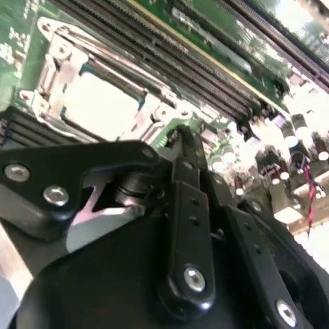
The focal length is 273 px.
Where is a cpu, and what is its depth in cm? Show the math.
Position in the image: (100, 103)
Edges: (69, 88), (132, 126)
Size in the image = sqrt((132 - 69)^2 + (126 - 88)^2) = 74 px
Real size ≈ 4.7 cm
Distance = focal length * real size / size in the image = 273 * 4.7 / 74 = 17.3 cm
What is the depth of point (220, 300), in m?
0.070
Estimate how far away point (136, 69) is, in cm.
16.1
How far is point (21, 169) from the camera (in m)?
0.076
